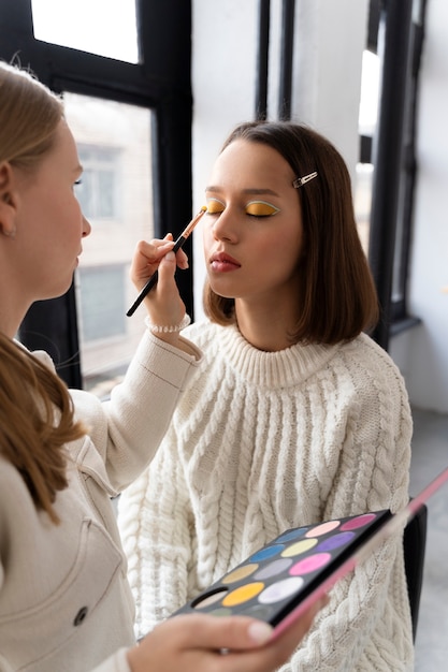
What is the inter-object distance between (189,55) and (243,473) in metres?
1.01

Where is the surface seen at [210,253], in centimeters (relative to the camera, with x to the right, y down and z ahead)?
(-2, -12, 80)

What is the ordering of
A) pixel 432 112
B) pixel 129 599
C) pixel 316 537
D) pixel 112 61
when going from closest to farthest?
pixel 316 537, pixel 129 599, pixel 112 61, pixel 432 112

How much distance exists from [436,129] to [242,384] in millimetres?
2419

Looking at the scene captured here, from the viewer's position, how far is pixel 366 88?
2.38 meters

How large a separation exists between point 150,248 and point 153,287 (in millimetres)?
60

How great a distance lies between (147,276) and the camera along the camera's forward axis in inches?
32.8

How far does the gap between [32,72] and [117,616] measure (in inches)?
34.1

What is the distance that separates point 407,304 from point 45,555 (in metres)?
2.79

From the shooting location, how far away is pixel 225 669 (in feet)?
1.27

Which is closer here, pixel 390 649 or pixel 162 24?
pixel 390 649

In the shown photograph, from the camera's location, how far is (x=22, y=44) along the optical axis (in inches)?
37.2

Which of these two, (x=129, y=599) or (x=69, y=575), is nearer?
(x=69, y=575)

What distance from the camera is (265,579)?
0.44 meters

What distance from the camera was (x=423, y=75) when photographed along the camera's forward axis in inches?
108

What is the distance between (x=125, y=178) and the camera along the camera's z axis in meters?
1.25

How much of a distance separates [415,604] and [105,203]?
3.27ft

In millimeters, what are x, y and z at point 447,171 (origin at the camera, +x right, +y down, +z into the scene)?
(1111, -820, 2768)

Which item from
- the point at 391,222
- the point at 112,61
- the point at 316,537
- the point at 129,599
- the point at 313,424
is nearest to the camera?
the point at 316,537

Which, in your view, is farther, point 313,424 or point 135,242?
point 135,242

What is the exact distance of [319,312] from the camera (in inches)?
32.3

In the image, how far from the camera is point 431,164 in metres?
2.80

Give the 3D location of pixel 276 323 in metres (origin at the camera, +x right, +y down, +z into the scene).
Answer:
(0.08, -0.02, 0.86)
